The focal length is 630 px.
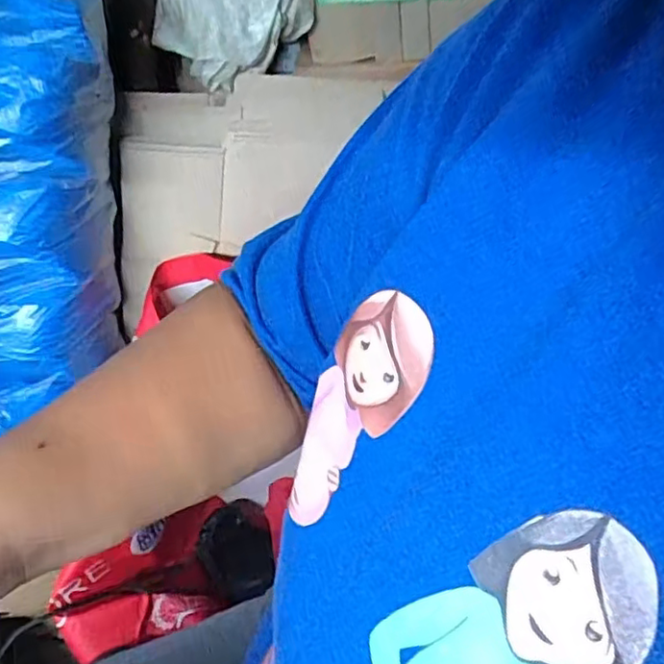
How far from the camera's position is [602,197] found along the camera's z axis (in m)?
0.18

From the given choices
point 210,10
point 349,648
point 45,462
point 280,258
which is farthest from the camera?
point 210,10

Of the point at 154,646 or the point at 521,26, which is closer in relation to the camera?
the point at 521,26

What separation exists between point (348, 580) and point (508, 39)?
0.17 metres

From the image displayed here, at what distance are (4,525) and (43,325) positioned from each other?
1.172 ft

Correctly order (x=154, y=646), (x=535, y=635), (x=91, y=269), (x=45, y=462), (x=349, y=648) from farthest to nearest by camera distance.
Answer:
(x=91, y=269), (x=154, y=646), (x=45, y=462), (x=349, y=648), (x=535, y=635)

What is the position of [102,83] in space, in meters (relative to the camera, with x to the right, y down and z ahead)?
(-0.190, -0.205, 0.513)

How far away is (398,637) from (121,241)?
554 millimetres

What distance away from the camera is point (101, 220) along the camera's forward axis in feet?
1.91

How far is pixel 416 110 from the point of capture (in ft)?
0.76

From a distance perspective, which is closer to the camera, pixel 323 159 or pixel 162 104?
pixel 162 104

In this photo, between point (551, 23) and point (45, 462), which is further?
point (45, 462)

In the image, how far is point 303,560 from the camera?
219mm

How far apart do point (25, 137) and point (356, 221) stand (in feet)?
1.13

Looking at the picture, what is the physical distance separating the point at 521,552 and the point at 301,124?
0.60m

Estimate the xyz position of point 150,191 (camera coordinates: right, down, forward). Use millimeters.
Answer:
(-186, -142, 635)

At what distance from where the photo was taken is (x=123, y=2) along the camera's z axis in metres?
0.62

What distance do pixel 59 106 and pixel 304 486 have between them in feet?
1.30

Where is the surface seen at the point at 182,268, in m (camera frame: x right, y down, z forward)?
(-0.159, -0.067, 0.659)

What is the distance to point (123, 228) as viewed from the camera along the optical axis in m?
0.65

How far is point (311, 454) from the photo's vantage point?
232 millimetres

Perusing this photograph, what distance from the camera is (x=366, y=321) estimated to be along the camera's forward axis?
8.62 inches

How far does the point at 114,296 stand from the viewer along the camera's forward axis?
64.1 cm
